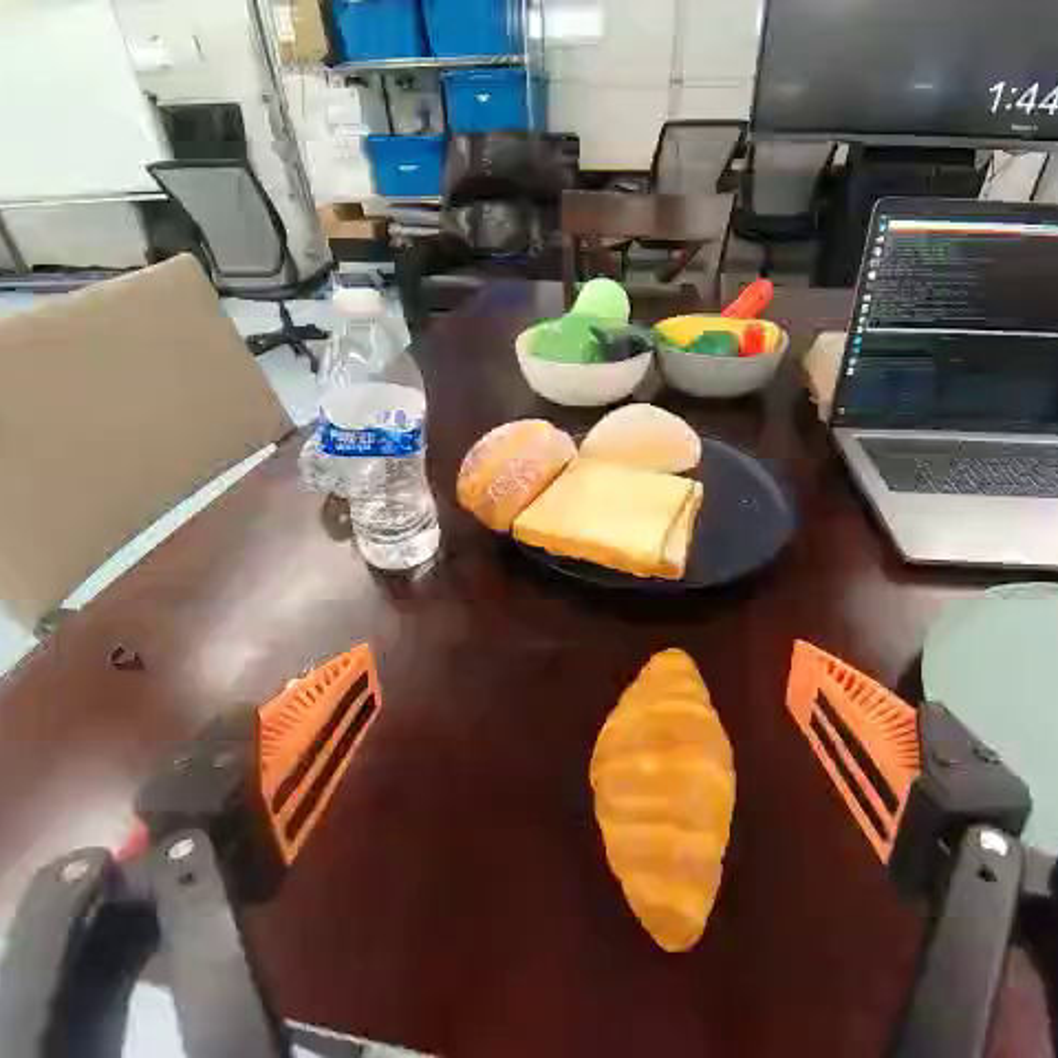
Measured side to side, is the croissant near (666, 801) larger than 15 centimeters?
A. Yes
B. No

B

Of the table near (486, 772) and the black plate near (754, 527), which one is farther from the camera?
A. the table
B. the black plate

B

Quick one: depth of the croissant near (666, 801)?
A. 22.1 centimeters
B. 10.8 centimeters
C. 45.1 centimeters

A

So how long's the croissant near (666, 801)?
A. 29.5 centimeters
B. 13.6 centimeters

B

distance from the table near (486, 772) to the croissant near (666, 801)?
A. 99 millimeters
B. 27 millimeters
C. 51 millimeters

A

